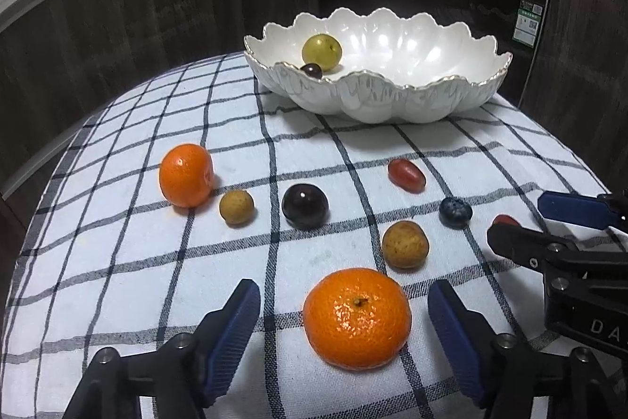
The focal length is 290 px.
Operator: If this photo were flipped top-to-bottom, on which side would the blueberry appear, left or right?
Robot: right
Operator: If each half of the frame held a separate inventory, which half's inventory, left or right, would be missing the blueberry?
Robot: left
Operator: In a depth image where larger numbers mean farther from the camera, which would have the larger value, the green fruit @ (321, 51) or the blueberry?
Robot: the green fruit
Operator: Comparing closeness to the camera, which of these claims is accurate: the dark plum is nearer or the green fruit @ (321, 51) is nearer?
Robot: the dark plum is nearer
